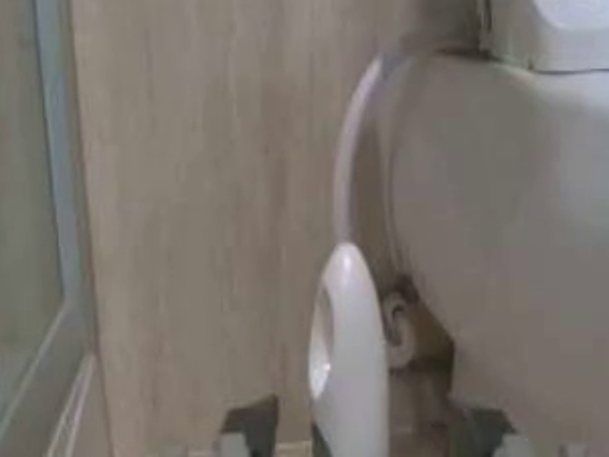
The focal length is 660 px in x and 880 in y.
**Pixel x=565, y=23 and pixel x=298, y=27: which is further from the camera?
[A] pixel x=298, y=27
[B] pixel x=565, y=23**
A

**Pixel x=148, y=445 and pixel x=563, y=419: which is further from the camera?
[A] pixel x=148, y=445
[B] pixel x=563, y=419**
A

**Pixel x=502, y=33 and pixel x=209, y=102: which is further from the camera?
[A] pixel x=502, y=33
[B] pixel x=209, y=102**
B

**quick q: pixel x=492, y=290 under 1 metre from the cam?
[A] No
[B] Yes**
B

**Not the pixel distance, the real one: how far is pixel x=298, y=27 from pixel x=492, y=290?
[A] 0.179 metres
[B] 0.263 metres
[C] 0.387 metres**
C

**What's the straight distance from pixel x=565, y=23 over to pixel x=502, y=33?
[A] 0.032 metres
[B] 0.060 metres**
B

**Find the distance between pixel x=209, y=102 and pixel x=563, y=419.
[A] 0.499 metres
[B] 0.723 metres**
A

